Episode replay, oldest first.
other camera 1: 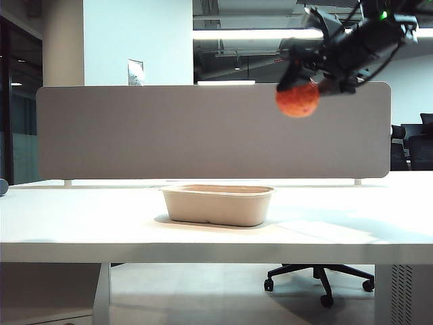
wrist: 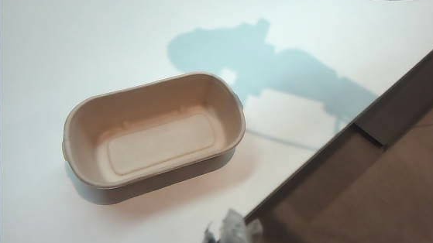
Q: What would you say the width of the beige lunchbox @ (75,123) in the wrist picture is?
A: 121 mm
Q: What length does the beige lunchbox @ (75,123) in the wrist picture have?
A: 191 mm
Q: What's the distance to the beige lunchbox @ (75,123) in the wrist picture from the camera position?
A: 382 mm
